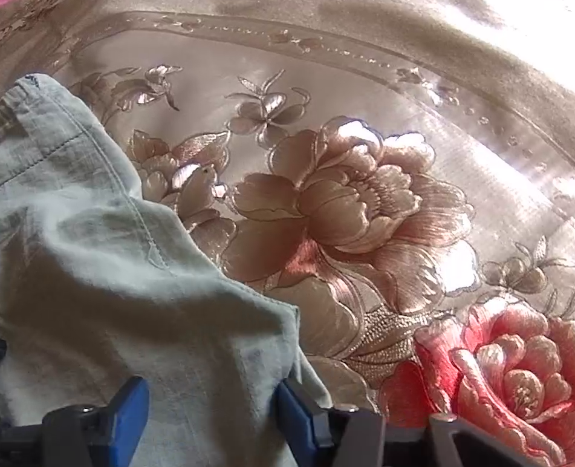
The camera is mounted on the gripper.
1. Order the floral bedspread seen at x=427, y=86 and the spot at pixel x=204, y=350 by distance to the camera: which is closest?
The spot at pixel x=204, y=350, by the look of it.
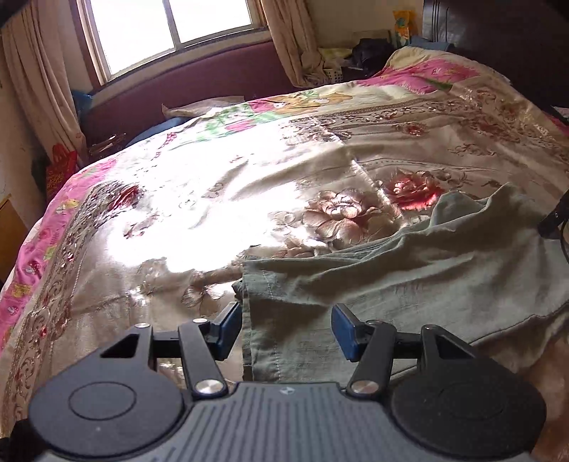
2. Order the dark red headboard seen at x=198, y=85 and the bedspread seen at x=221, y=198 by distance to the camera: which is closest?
The bedspread, by the look of it.
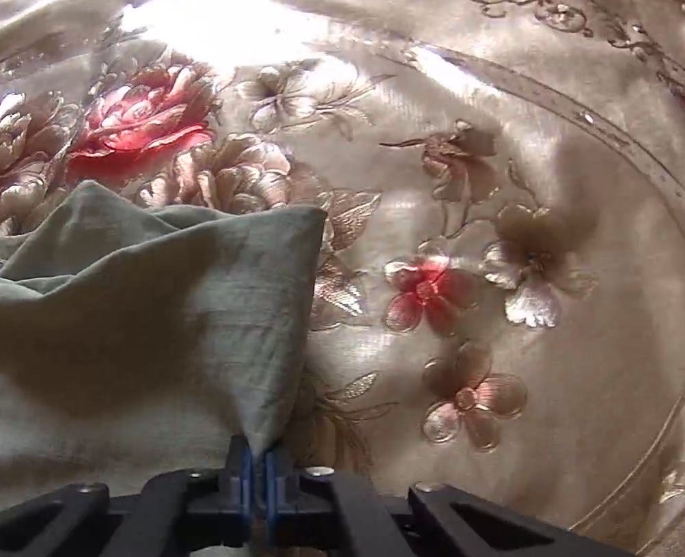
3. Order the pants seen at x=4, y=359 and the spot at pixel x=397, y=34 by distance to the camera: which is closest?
The pants seen at x=4, y=359, by the look of it.
